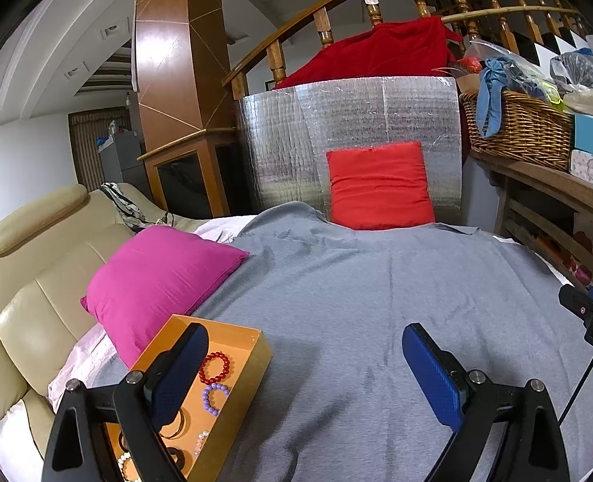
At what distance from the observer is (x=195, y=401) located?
0.29 meters

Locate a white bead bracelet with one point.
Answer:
(127, 470)

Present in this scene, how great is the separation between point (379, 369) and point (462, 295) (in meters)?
0.24

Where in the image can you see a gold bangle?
(177,427)

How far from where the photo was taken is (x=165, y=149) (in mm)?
962

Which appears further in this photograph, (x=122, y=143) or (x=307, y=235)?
(x=122, y=143)

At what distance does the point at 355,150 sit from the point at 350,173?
0.11 m

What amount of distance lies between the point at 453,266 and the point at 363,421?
42.7 cm

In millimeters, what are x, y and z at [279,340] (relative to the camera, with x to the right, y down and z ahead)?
(-30, 174, 409)

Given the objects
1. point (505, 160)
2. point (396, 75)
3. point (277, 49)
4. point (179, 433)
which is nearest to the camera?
point (179, 433)

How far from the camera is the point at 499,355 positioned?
25.5 centimetres

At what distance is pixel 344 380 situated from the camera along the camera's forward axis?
1.000 ft

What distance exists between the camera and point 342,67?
0.86 m

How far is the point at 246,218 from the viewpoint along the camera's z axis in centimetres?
87.4

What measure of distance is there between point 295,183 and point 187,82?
0.70 metres

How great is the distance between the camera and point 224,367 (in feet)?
1.14

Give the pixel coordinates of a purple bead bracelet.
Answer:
(213, 399)

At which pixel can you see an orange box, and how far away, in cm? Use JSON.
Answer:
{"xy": [246, 376], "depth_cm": 28.7}

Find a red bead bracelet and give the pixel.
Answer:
(214,367)

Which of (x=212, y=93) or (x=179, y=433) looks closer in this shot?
(x=179, y=433)

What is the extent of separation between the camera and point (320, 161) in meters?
1.06

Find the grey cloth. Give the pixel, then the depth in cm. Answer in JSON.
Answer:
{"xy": [364, 302], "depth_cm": 45.5}

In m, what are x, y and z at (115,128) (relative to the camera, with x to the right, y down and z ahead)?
(-3.129, -2.006, 3.083)
